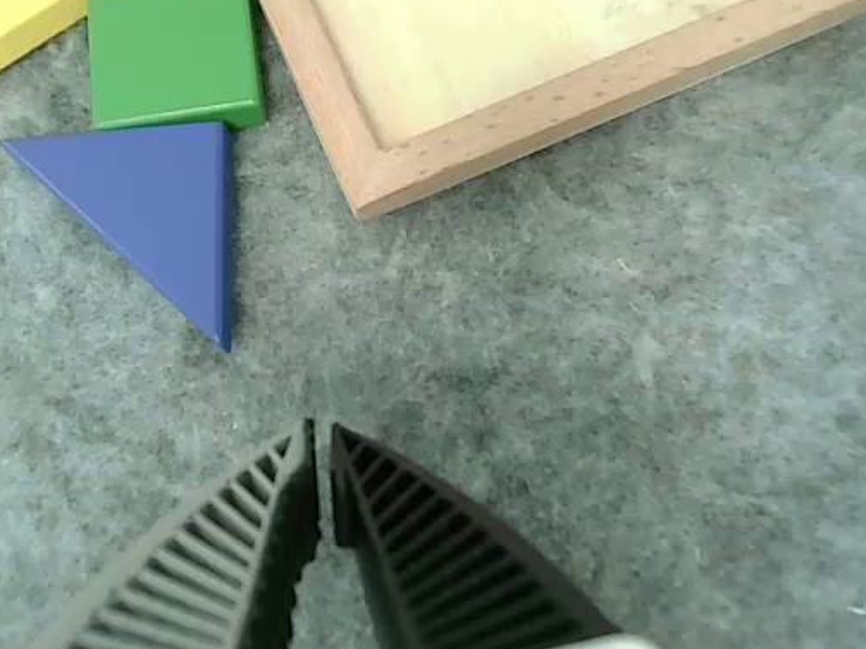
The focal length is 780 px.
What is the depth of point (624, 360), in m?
0.144
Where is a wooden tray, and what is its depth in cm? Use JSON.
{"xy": [450, 50], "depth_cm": 15.8}
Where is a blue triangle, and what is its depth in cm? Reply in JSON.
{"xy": [152, 188], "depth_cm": 14.7}
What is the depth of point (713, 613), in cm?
13.3
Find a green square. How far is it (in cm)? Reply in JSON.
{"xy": [171, 37], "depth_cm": 15.5}
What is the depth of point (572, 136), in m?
0.154
